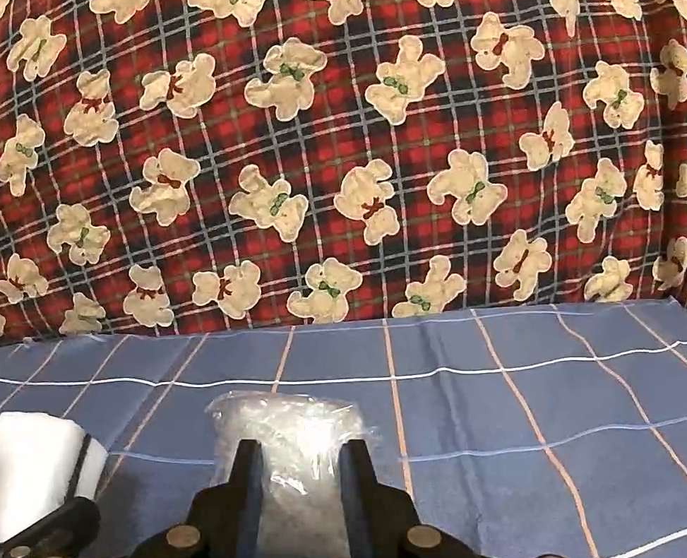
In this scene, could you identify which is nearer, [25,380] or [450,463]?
[450,463]

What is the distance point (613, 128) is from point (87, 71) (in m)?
0.511

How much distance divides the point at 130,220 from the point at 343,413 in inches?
13.32

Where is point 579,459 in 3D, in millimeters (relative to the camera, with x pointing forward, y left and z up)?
(212, -142, -99)

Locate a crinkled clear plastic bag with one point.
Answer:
(293,436)

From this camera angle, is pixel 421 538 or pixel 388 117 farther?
pixel 388 117

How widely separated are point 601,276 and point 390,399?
29.2 centimetres

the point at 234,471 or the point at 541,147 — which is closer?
the point at 234,471

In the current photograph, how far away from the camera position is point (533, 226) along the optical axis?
1.306ft

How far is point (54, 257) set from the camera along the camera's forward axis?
1.268 feet

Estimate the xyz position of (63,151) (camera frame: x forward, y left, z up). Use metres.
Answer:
(0.347, 0.265, 0.135)

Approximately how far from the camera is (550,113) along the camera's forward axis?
359mm

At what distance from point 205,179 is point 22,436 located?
0.290 metres

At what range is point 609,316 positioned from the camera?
384 millimetres

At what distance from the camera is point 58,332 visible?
1.397 ft

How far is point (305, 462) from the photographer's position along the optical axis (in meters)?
0.124

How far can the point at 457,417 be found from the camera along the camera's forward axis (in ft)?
0.874

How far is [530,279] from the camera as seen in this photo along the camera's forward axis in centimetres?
41.9
